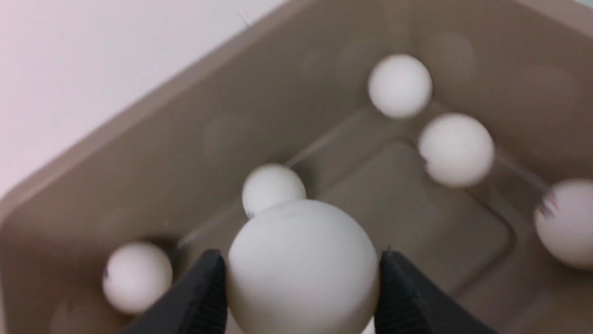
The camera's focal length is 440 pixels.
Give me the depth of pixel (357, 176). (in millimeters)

312 mm.

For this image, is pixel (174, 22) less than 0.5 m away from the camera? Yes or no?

Yes.

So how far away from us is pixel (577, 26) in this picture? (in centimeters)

21.2 cm.

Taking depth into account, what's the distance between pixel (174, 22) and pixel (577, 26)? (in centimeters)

21.5 cm.

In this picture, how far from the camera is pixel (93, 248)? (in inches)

11.4 in.

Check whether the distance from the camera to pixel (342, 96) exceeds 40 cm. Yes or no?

No.

